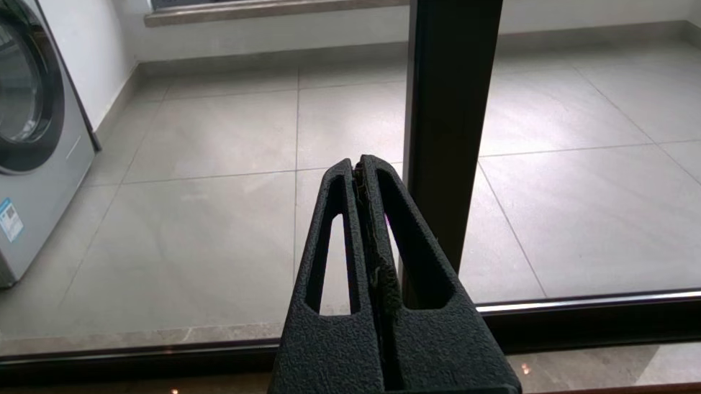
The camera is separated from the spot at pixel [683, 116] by 1.71 m.
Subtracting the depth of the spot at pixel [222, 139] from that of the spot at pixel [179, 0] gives 0.36 m.
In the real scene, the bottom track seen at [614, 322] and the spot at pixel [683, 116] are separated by 1.08 m, point to point.
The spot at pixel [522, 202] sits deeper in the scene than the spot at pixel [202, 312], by 0.27 m.
